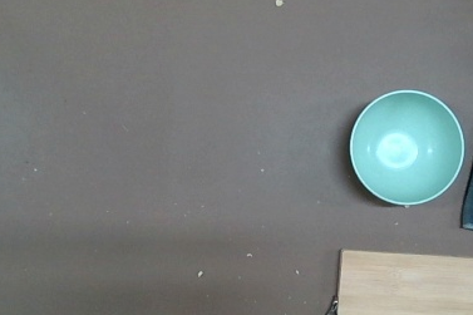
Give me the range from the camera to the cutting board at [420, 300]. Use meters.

0.603 meters

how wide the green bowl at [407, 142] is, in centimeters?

13.1 centimeters

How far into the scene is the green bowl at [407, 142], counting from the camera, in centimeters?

60.0 centimeters

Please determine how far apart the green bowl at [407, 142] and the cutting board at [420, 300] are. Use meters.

0.198 meters

